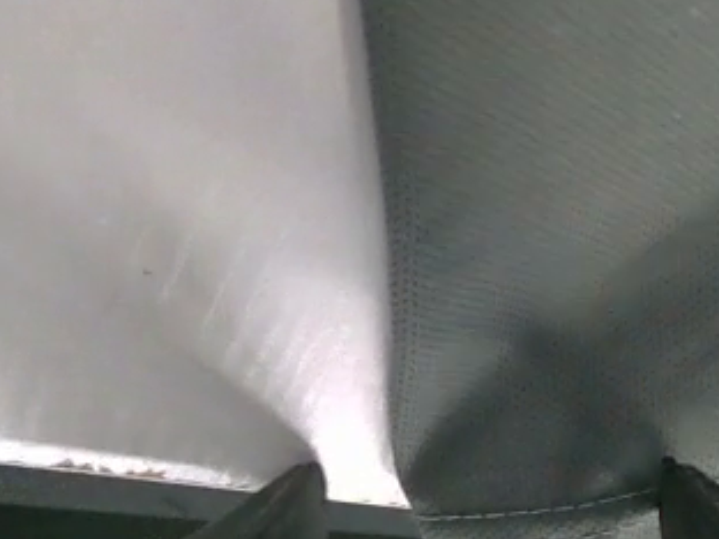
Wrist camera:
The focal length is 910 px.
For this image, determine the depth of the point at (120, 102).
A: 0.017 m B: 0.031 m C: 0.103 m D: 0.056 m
C
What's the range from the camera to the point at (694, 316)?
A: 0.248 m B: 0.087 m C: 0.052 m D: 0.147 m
D
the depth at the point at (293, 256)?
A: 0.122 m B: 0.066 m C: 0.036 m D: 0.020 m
A
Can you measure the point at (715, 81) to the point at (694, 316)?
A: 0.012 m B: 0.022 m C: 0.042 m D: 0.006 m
C
